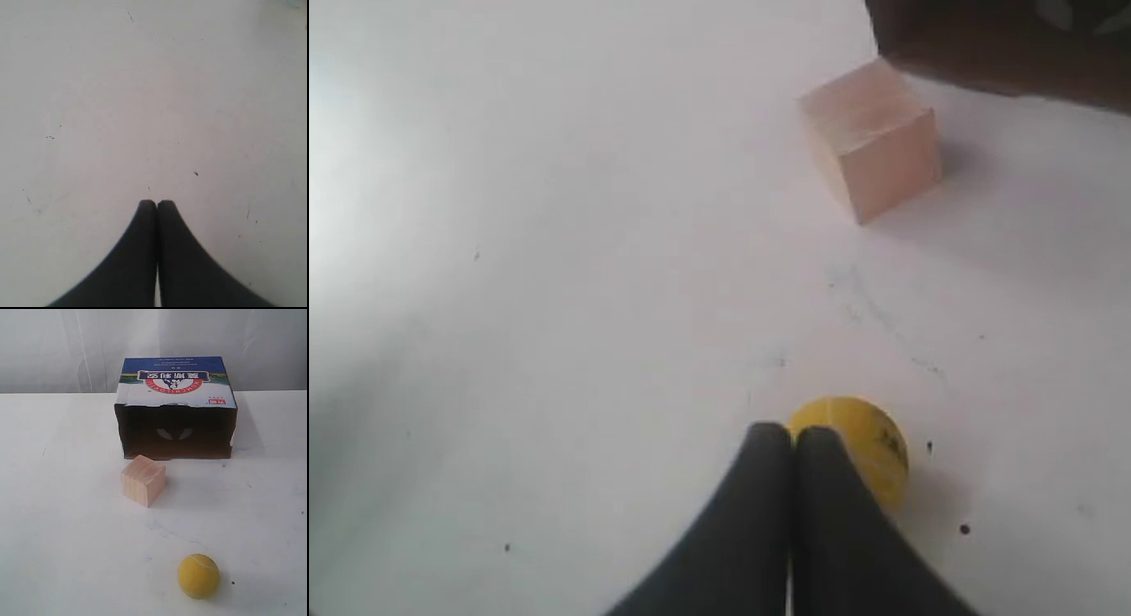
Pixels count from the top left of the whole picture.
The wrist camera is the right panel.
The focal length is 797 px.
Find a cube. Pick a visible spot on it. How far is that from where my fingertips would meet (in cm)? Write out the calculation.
Where the fingertips would meet: at (789, 485), depth ≈ 12.0 cm
Cube: at (871, 136), depth ≈ 43.1 cm
Forward = object depth - fingertip depth = 43.1 - 12.0 = 31.1 cm
Right of the fingertips ≈ 4.2 cm
Down from the fingertips ≈ -10.6 cm
Distance = √(forward² + right² + down²) = √(31.1² + 4.2² + (-10.6)²) = 33.1 cm
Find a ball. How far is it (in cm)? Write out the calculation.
Pixel: (867, 440)
Edge pixels: (807, 403), (908, 477)
Apparent span = √((908 - 807)² + (477 - 403)²) = 125 px
Physical span ≈ 5.5 cm
Distance from the camera = focal length × physical span / apparent span = 797 × 5.5 / 125 = 35.1 cm
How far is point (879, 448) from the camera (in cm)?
33.6
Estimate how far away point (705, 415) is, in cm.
42.2
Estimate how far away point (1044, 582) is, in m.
0.333
